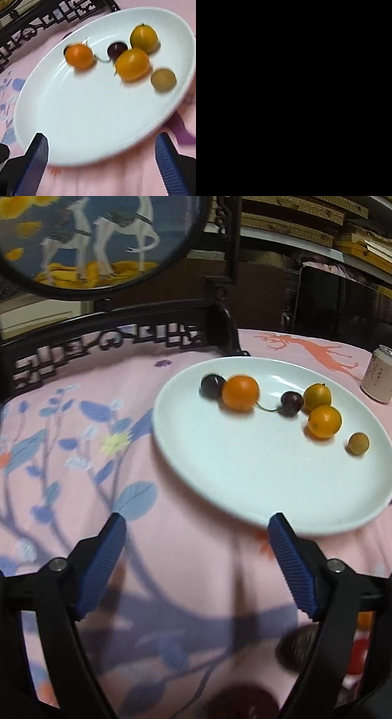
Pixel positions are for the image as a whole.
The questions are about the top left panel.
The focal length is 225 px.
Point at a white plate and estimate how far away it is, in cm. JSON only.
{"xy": [92, 119], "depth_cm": 26.2}
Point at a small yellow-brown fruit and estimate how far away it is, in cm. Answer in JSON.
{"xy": [163, 80], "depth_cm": 22.1}
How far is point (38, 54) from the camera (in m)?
0.475
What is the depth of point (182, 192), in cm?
7.6
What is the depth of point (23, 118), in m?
0.295
